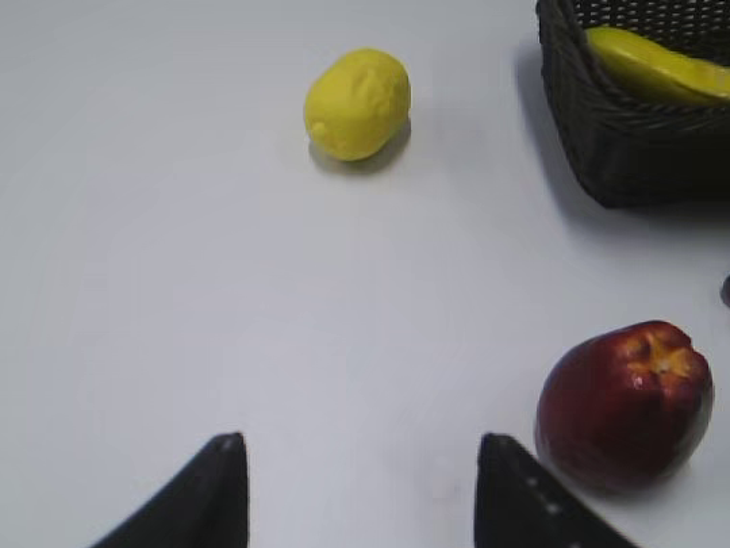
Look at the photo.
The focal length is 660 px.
How far forward along the approach axis does the basket at (x=644, y=142) sit relative to the gripper's fingertips?
Around 0.255 metres
Looking through the wrist camera, do I go up or down to face the basket at (x=644, y=142) head-on?
Up
Is the basket at (x=644, y=142) sitting left or right of the fingertips?
Right
